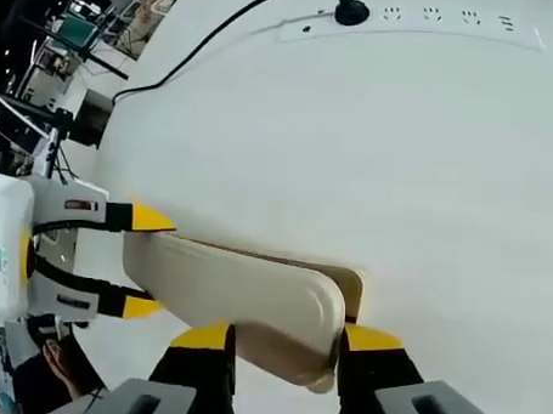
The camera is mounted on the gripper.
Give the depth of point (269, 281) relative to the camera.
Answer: I'd estimate 11.6 cm.
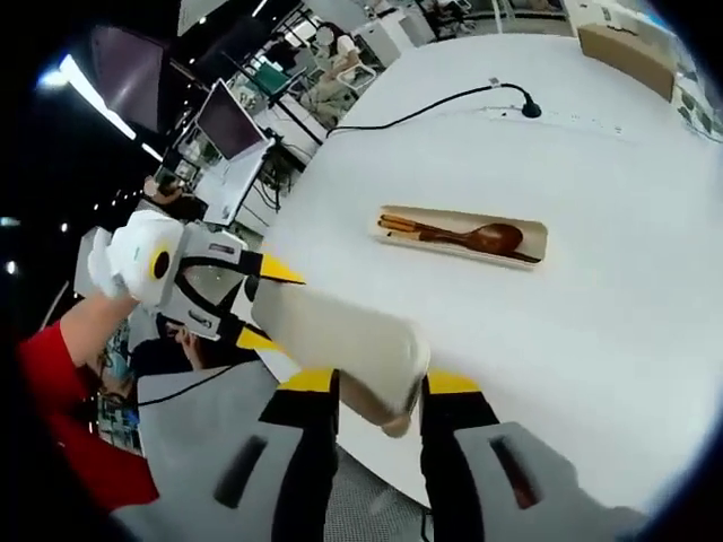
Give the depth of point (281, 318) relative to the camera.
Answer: I'd estimate 19.5 cm.
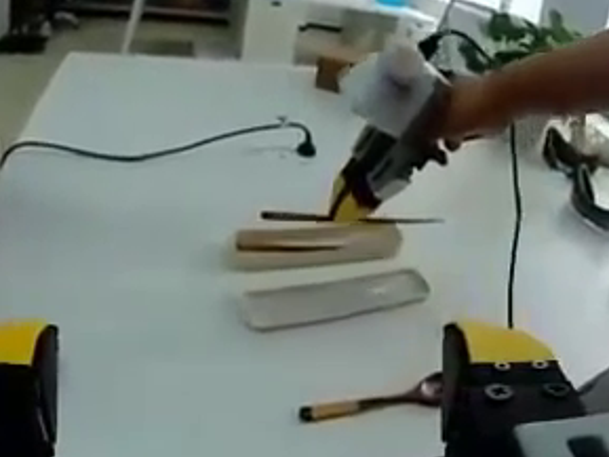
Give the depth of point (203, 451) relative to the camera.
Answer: I'd estimate 34.5 cm.
